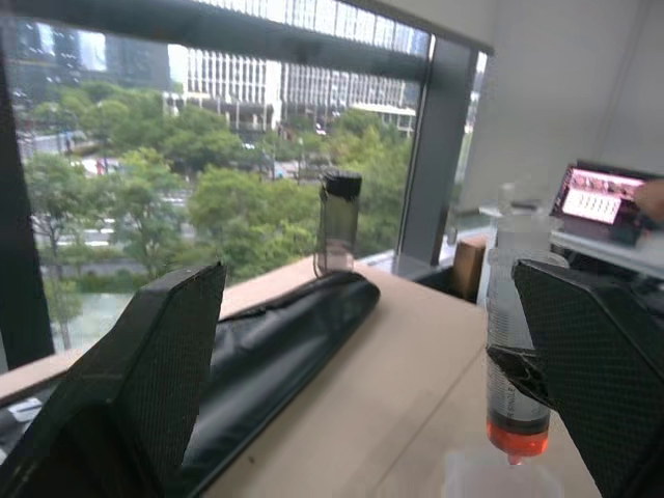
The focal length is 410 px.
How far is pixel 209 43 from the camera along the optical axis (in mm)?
802

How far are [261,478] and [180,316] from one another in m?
0.330

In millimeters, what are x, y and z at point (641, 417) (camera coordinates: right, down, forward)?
(46, 25, 63)

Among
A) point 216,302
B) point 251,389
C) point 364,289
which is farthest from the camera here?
point 364,289

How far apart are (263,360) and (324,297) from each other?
170mm

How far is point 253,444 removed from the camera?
380 mm

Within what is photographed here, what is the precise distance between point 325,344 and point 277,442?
144 millimetres

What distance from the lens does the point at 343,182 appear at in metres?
0.697

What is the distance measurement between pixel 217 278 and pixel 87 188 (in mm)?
743

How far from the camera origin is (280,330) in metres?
0.512

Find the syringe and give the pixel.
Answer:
(516, 341)

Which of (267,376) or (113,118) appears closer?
(267,376)

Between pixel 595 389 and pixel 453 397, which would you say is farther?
pixel 453 397

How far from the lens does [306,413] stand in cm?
42.7

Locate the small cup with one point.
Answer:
(503, 479)

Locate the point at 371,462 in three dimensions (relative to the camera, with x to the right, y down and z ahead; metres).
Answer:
(0.034, 0.192, 0.384)

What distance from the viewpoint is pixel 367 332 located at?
22.83 inches

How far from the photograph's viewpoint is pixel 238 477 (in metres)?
0.347

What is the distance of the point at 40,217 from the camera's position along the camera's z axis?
24.30 inches
